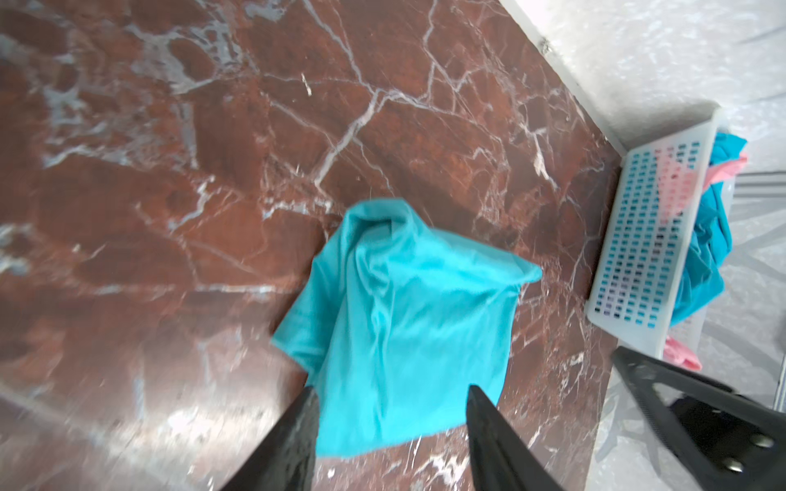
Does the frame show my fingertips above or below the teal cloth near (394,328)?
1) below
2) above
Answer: 1
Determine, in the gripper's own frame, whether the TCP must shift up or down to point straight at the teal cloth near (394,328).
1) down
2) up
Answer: 1
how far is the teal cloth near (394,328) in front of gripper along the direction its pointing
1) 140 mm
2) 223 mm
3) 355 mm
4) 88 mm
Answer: 4
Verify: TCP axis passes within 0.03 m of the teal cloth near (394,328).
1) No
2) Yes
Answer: 1
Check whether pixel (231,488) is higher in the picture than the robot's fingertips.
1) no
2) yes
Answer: 1
